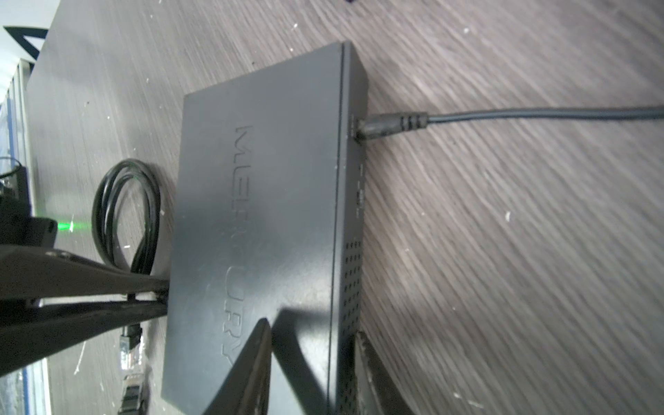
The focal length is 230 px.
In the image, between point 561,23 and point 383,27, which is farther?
point 383,27

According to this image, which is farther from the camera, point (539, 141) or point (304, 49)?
point (304, 49)

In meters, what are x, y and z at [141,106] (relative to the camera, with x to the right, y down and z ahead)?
(-0.158, -0.086, 0.208)

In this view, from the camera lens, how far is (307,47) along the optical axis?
12.8 cm

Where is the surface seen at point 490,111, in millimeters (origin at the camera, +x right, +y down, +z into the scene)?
(63, -34, 85)

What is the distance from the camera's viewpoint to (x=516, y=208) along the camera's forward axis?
0.266 feet

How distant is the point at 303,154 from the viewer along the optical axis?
0.310 ft

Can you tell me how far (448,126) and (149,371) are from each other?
0.246 m

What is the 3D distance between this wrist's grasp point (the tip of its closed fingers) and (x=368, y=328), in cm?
2.4

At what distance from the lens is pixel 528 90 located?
82mm

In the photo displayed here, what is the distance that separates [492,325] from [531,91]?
7.8cm

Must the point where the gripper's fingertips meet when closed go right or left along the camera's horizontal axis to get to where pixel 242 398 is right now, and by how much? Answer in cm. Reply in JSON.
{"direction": "left", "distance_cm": 1.9}

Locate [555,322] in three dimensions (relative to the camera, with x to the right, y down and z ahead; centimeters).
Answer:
(7.7, 3.4, 7.5)

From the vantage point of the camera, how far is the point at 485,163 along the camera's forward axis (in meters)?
0.086

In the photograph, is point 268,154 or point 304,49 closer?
point 268,154

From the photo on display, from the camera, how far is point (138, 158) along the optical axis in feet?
0.669

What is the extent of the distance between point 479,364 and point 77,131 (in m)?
0.421

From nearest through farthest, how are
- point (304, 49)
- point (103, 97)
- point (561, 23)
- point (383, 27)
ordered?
point (561, 23) < point (383, 27) < point (304, 49) < point (103, 97)

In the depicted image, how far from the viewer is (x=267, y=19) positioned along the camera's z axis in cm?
14.3

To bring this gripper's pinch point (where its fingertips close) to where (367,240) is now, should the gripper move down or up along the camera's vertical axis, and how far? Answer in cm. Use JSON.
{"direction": "up", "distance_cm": 3.7}

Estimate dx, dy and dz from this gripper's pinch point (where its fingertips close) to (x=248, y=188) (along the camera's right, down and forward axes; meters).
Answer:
(-0.031, -0.060, 0.013)

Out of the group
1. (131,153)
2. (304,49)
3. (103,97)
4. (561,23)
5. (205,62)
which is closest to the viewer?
(561,23)

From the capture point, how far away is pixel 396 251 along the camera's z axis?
0.099 m

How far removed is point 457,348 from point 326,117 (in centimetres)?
9.6

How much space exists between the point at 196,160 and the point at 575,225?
0.160m

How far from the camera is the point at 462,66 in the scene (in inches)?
3.61

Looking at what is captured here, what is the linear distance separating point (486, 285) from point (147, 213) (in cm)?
20.9
